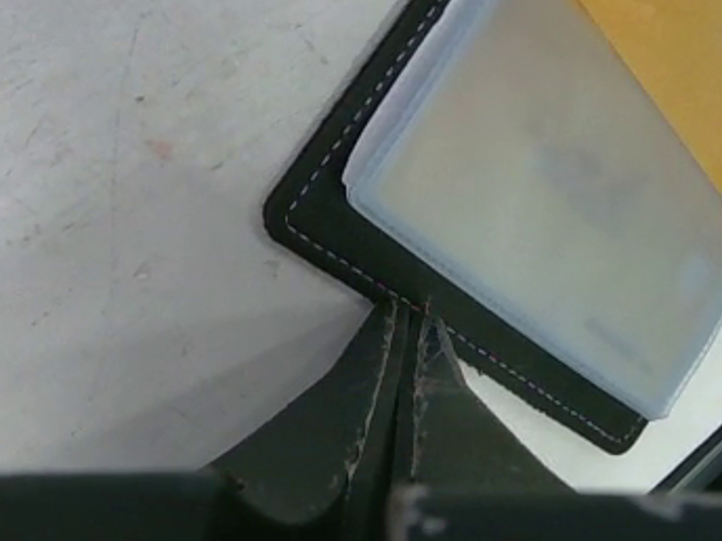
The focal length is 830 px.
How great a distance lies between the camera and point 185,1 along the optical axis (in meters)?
0.12

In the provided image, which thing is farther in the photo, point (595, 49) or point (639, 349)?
point (639, 349)

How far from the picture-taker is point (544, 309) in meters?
0.16

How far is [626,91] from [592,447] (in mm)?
81

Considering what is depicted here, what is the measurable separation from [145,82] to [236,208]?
24 millimetres

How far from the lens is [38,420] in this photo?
0.13 metres

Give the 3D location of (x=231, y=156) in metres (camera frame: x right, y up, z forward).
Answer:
(-0.020, 0.018, 0.132)

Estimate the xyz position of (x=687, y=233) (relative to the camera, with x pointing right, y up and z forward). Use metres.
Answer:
(0.068, 0.008, 0.166)

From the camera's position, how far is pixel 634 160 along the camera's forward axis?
0.514 ft

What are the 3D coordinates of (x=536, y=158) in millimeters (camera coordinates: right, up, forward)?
(32, 21, 148)

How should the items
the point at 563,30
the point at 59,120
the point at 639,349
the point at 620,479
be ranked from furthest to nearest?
1. the point at 620,479
2. the point at 639,349
3. the point at 563,30
4. the point at 59,120

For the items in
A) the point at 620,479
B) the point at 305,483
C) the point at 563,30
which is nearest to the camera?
the point at 305,483

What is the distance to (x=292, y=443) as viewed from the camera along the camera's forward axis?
0.09 m

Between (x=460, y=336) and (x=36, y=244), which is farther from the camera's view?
(x=460, y=336)

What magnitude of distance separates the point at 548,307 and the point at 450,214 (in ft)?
0.10

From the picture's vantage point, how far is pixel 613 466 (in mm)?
188

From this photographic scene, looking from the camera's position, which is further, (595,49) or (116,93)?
(595,49)

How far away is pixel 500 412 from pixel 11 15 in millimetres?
113

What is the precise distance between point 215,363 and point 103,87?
4.8 cm

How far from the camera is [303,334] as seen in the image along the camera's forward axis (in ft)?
0.48

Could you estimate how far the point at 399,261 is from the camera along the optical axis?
0.15m

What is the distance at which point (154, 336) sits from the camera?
0.14m

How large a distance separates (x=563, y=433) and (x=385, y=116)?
84 mm
